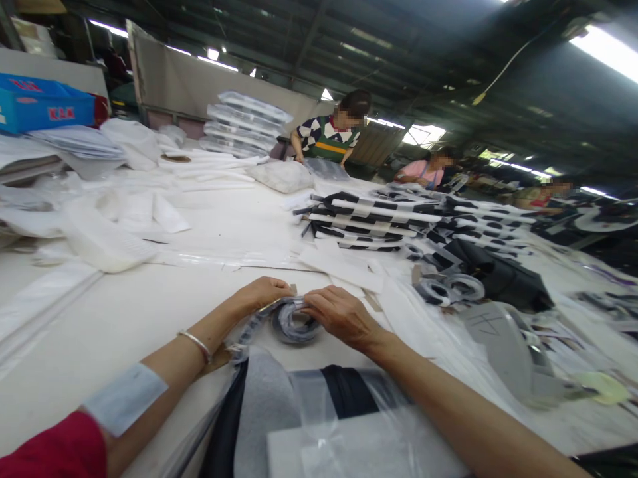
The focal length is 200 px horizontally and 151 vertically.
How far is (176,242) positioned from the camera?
0.438m

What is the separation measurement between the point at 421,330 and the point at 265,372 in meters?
0.368

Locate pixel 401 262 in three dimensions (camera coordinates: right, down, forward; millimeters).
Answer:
(270, 104, 748)

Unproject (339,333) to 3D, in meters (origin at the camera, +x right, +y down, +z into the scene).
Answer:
(0.027, 0.188, 0.327)

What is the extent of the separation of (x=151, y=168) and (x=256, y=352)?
2.854ft

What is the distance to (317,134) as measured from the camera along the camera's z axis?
1.328 meters

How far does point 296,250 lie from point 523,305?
2.279 feet

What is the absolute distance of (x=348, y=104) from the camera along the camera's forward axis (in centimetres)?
110.9

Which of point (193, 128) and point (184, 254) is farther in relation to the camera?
point (193, 128)

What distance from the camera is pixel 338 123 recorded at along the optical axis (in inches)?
53.66

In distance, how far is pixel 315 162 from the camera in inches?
55.97

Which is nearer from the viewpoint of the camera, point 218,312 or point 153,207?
point 218,312

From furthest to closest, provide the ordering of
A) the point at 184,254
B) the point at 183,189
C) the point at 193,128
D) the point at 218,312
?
the point at 193,128, the point at 183,189, the point at 184,254, the point at 218,312

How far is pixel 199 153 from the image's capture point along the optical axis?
0.841 metres

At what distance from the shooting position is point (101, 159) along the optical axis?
491mm

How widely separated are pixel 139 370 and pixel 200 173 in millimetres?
826

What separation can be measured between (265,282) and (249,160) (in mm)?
949

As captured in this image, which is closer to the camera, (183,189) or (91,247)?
(91,247)

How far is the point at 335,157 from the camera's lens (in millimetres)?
1494

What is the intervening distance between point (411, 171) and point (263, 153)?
5.163 ft

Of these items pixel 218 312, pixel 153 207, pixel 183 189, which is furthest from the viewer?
pixel 183 189

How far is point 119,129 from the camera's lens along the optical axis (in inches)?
22.96

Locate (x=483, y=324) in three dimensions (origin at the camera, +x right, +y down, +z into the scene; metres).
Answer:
(0.374, 0.261, 0.557)
